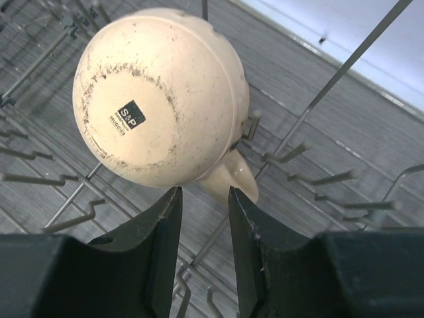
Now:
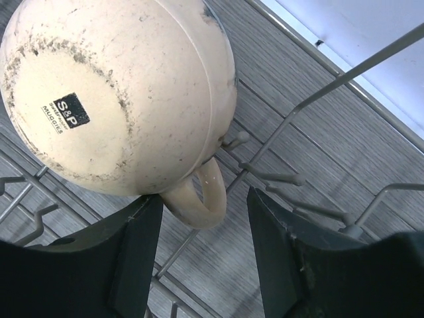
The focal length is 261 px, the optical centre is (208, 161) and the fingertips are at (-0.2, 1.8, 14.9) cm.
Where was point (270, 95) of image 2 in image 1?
[284, 97]
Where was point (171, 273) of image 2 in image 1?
[205, 262]
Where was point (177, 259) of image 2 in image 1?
[211, 247]
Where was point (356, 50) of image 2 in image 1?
[354, 39]
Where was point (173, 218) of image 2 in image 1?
[210, 206]
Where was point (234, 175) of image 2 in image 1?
[257, 168]
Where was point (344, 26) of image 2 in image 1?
[341, 21]
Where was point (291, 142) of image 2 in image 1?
[308, 138]
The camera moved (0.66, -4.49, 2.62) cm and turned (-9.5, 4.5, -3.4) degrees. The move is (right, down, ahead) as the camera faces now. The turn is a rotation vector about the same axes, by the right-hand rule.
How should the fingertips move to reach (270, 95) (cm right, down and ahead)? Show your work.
In image 1: (284, 97)
Lens distortion: small
With the camera's turn undone = (284, 97) rotated by (9.5, -4.5, 3.4) degrees = (271, 55)
Shift in y = 55 - 95 = -40 px
Pixels from centre = 55 - 161 = -106 px
Depth = (focal length * move down - pixels from centre * move ahead) / shift = (261 * (-4.49) - (-106) * 2.62) / (-40) = (-1171.89 - (-277.72)) / (-40) = -894.17 / (-40) = 22.4 cm
Right of the camera = (x - centre x) * depth / focal length = (270 - 208) * 22.4 / 261 = 5.3 cm
Down from the camera = (y - centre y) * depth / focal length = (95 - 161) * 22.4 / 261 = -5.7 cm
Offset = (right, down, depth) - fingertips = (5.3, -5.7, 22.4) - (-0.2, 1.8, 14.9) = (5.5, -7.5, 7.5) cm
Between the fingers? no
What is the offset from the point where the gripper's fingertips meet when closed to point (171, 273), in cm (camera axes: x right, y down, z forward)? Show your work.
In image 1: (205, 262)
Lens distortion: small
With the camera's turn undone = (205, 262) rotated by (9.5, -4.5, 3.4) degrees = (181, 214)
Shift in y = 214 - 273 = -59 px
Pixels from centre = 214 - 161 = 53 px
Depth = (focal length * move down - pixels from centre * move ahead) / shift = (261 * (-4.49) - 53 * 2.62) / (-59) = (-1171.89 - 138.86) / (-59) = -1310.75 / (-59) = 22.2 cm
Right of the camera = (x - centre x) * depth / focal length = (171 - 208) * 22.2 / 261 = -3.1 cm
Down from the camera = (y - centre y) * depth / focal length = (273 - 161) * 22.2 / 261 = 9.5 cm
Offset = (right, down, depth) - fingertips = (-3.1, 9.5, 22.2) - (-0.2, 1.8, 14.9) = (-2.9, 7.7, 7.3) cm
Between the fingers? no
